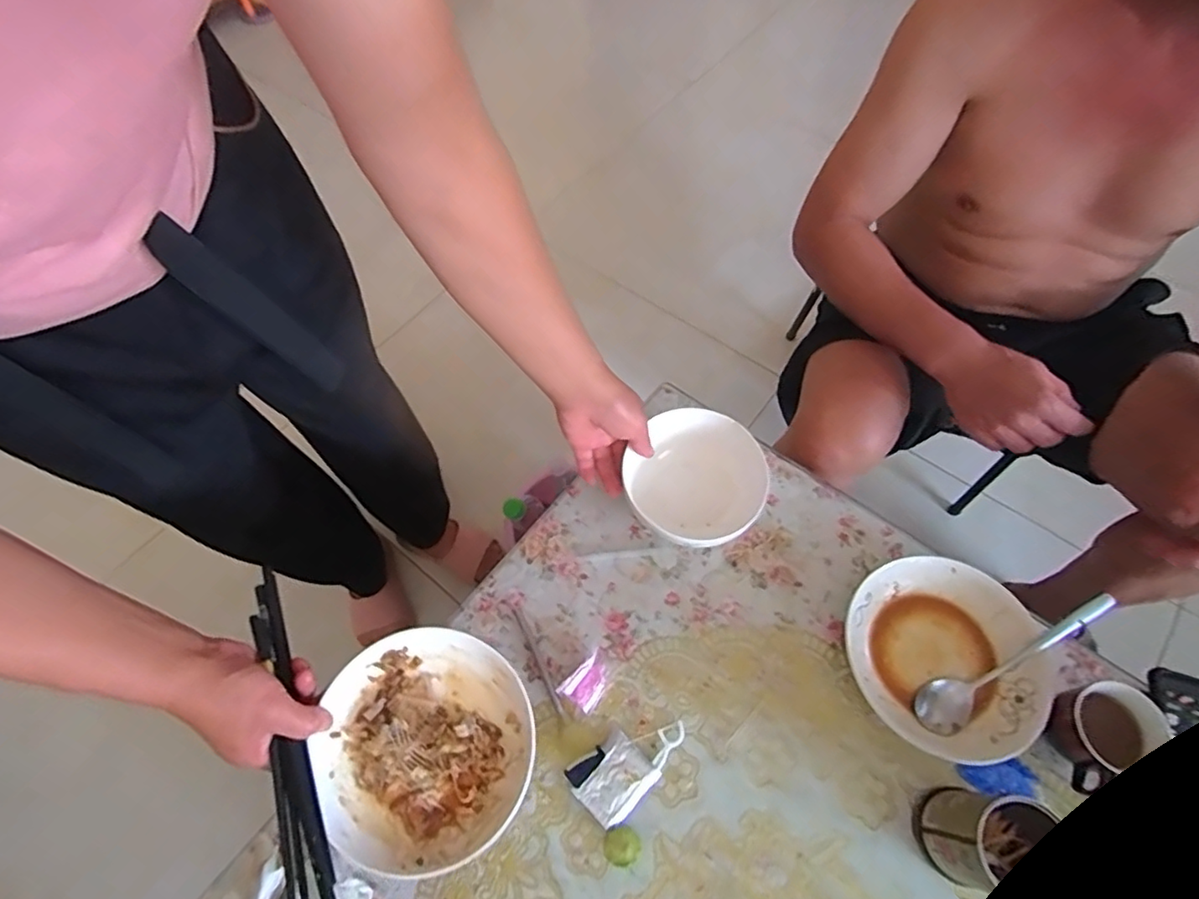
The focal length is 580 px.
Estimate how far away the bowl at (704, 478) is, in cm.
59.8
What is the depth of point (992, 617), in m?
0.51
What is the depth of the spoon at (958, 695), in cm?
51.5
